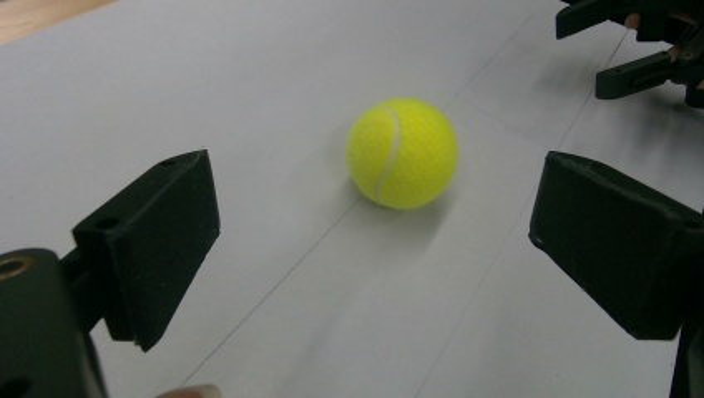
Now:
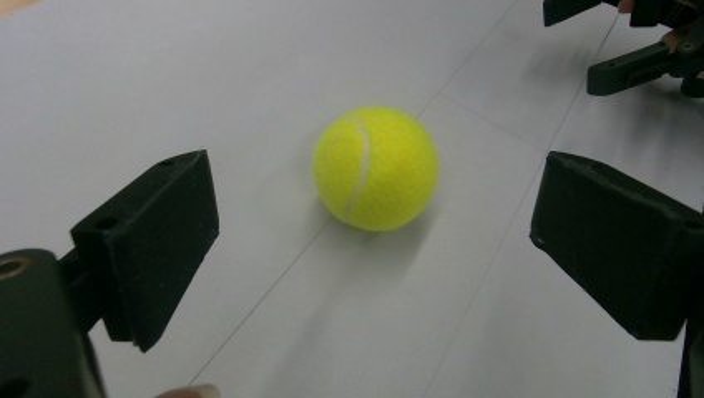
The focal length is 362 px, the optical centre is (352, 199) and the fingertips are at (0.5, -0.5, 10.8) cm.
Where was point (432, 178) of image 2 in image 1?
[453, 161]
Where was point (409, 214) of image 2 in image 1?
[431, 193]
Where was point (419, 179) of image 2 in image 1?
[442, 160]
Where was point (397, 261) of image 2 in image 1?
[415, 243]
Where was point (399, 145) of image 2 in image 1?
[425, 129]
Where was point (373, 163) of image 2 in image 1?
[402, 143]
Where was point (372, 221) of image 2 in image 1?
[399, 196]
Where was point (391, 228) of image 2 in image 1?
[414, 206]
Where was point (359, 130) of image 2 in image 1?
[390, 115]
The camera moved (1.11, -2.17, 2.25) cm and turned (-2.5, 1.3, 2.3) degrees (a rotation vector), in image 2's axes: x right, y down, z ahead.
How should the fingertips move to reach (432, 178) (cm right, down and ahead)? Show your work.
In image 1: (453, 161)
Lens distortion: small
Without the rotation = (453, 161) rotated by (2.5, -1.3, -2.3) degrees = (443, 141)
Shift in y = 141 - 178 = -37 px
Pixels from centre = 141 - 199 = -58 px
Depth = (focal length * move down - pixels from centre * move ahead) / shift = (362 * (-2.17) - (-58) * 2.25) / (-37) = (-785.54 - (-130.5)) / (-37) = -655.04 / (-37) = 17.7 cm
Right of the camera = (x - centre x) * depth / focal length = (432 - 352) * 17.7 / 362 = 3.9 cm
Down from the camera = (y - centre y) * depth / focal length = (178 - 199) * 17.7 / 362 = -1.0 cm
Offset = (right, down, depth) - fingertips = (3.9, -1.0, 17.7) - (0.5, -0.5, 10.8) = (3.4, -0.5, 6.9) cm
Between the fingers? no
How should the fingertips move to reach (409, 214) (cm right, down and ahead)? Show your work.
In image 1: (431, 193)
Lens distortion: small
Without the rotation = (431, 193) rotated by (2.5, -1.3, -2.3) degrees = (422, 174)
Shift in y = 174 - 214 = -40 px
Pixels from centre = 174 - 199 = -25 px
Depth = (focal length * move down - pixels from centre * move ahead) / shift = (362 * (-2.17) - (-25) * 2.25) / (-40) = (-785.54 - (-56.25)) / (-40) = -729.29 / (-40) = 18.2 cm
Right of the camera = (x - centre x) * depth / focal length = (409 - 352) * 18.2 / 362 = 2.9 cm
Down from the camera = (y - centre y) * depth / focal length = (214 - 199) * 18.2 / 362 = 0.8 cm
Offset = (right, down, depth) - fingertips = (2.9, 0.8, 18.2) - (0.5, -0.5, 10.8) = (2.4, 1.3, 7.4) cm
Between the fingers? no
